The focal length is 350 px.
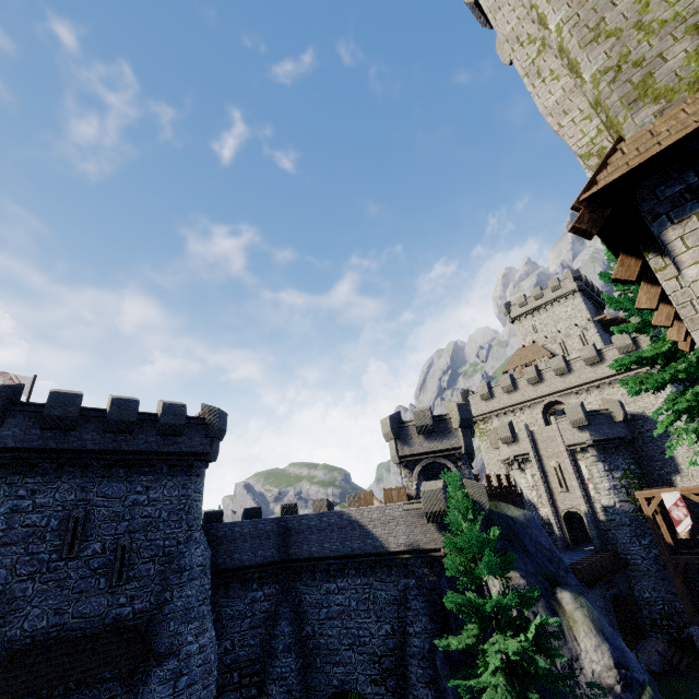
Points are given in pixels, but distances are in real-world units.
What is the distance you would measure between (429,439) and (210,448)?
15.5 metres

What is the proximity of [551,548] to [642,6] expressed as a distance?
26.0 metres

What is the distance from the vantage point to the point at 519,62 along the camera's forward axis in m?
7.76

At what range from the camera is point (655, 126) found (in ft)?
14.8

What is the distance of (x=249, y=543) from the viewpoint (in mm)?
22281

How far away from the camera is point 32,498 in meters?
16.0

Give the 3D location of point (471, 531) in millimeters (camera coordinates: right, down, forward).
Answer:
(5379, 8032, 15438)

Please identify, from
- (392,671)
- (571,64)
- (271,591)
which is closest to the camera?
(571,64)

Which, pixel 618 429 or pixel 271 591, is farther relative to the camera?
pixel 618 429

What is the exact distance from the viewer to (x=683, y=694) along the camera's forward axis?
61.5 feet

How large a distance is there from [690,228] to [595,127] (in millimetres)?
3345

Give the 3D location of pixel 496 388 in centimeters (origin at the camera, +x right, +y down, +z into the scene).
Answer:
(1792, 473, 4262)

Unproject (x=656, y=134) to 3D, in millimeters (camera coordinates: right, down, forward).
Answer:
(3807, -2658, 4328)

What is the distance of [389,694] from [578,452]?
2443cm

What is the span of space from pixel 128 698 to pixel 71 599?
16.6 ft

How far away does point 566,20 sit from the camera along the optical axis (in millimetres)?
5863

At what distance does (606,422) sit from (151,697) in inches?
1439

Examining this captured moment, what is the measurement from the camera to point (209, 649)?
17391mm

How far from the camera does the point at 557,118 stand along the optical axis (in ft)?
22.3

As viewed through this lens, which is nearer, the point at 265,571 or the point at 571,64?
the point at 571,64

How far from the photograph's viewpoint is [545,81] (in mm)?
7156

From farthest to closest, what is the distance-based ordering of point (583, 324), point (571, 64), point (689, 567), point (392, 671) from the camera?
point (583, 324)
point (689, 567)
point (392, 671)
point (571, 64)

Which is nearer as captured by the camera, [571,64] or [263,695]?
[571,64]
